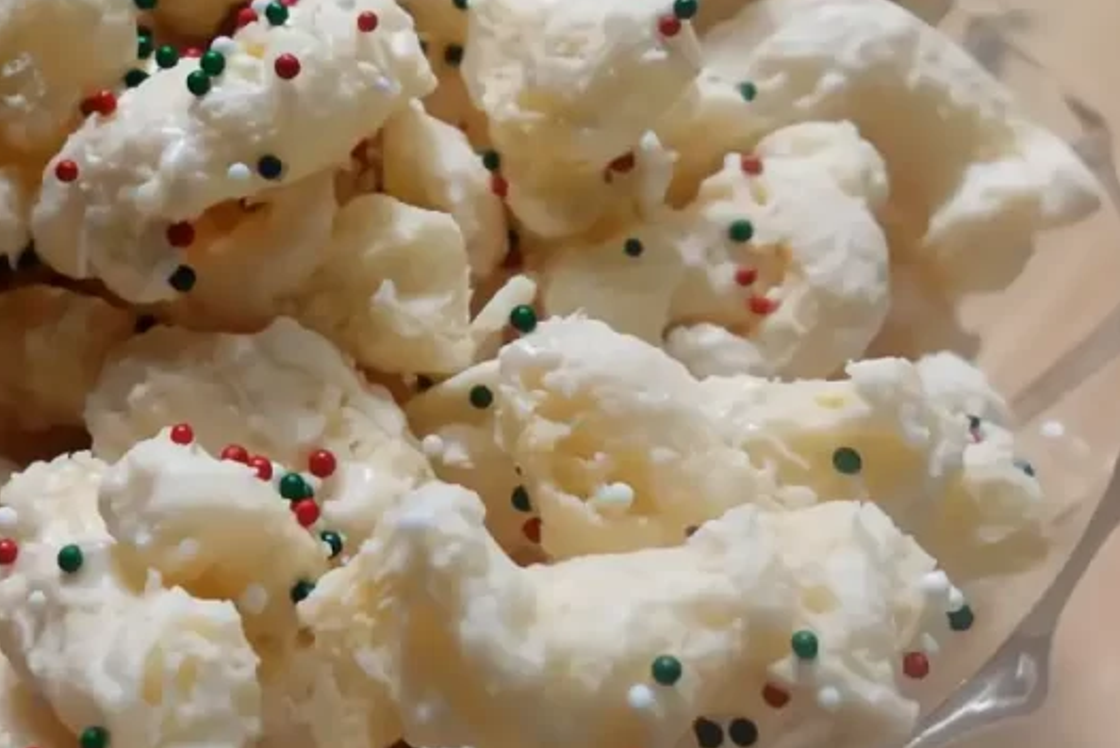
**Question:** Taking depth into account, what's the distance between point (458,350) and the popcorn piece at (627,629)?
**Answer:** They're about 3.9 centimeters apart.

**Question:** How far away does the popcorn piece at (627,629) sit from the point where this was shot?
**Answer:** The popcorn piece at (627,629) sits about 19.1 centimeters away.

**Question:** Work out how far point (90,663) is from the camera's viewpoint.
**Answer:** Roughly 19.1 centimeters from the viewpoint.

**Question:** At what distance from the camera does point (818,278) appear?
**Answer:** 23.2 centimeters or so.

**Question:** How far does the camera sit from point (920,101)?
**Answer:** About 24.9 centimeters.

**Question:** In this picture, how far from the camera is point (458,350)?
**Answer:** Approximately 22.4 centimeters.

